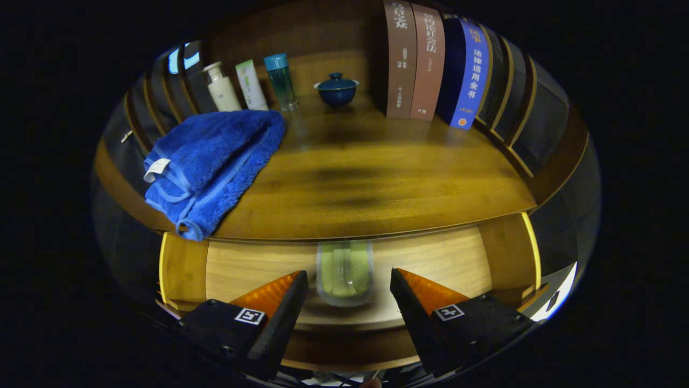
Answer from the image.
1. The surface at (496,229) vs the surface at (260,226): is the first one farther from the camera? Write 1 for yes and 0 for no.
1
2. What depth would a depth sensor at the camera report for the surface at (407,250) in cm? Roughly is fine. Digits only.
23
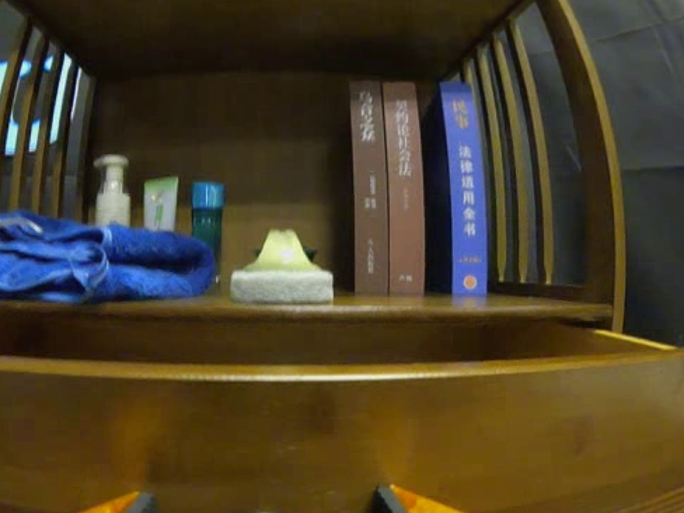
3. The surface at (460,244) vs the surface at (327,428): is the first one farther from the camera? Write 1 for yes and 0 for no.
1
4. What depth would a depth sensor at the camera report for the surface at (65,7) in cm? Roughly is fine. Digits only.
37
